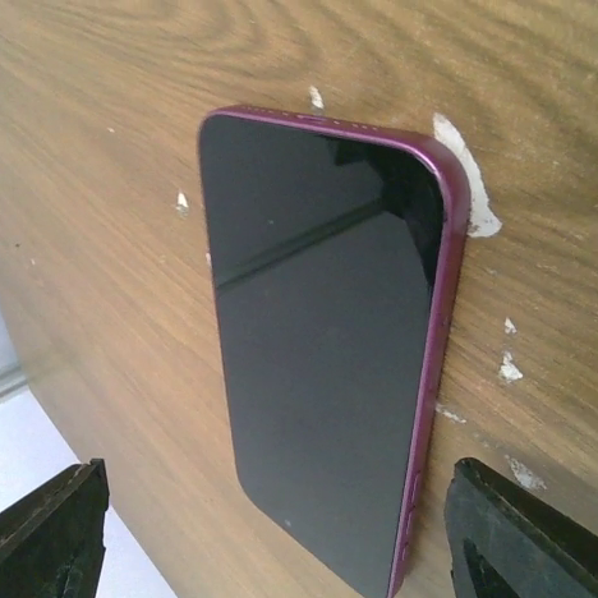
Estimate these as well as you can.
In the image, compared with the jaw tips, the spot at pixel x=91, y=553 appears lower.
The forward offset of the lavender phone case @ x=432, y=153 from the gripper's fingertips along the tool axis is 1.8 cm.
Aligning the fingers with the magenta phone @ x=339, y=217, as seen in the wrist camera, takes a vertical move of 4.5 cm up.
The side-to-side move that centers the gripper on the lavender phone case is 2.7 cm to the right.
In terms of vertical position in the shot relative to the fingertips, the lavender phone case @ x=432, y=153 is further up.
